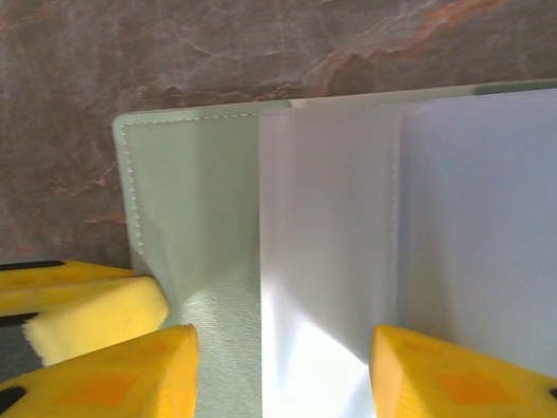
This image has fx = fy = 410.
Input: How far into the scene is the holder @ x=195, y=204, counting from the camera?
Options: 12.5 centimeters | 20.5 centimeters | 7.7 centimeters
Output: 12.5 centimeters
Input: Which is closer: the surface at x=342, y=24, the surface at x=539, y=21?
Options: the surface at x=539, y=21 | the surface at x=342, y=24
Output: the surface at x=539, y=21
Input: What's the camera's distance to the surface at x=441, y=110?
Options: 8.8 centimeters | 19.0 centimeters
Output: 8.8 centimeters
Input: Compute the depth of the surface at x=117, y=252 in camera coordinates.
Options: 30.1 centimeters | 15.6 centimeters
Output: 15.6 centimeters
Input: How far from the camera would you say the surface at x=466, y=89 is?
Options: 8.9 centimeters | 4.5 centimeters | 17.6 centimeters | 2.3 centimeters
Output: 8.9 centimeters
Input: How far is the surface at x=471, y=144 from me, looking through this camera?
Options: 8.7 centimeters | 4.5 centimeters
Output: 8.7 centimeters
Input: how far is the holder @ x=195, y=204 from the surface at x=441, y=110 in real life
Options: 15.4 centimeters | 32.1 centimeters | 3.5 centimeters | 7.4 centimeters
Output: 7.4 centimeters
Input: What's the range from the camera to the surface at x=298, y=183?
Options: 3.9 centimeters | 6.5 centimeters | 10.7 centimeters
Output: 10.7 centimeters
